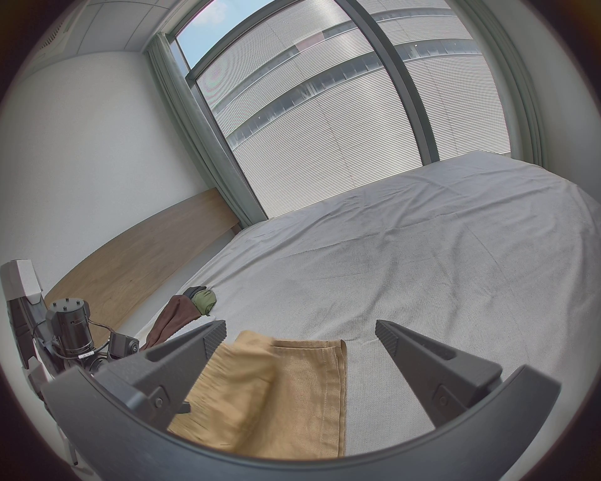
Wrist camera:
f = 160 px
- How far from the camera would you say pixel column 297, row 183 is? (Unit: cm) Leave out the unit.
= 123.5
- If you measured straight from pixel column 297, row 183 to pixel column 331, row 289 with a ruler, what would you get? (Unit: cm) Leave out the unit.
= 105.3
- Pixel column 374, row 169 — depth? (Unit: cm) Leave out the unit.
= 102.2
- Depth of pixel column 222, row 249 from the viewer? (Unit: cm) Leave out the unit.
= 125.3
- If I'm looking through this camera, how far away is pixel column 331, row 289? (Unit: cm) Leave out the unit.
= 34.5
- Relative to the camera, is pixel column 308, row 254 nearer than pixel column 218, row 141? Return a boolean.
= True
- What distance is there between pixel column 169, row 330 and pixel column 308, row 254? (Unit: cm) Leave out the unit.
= 54.2
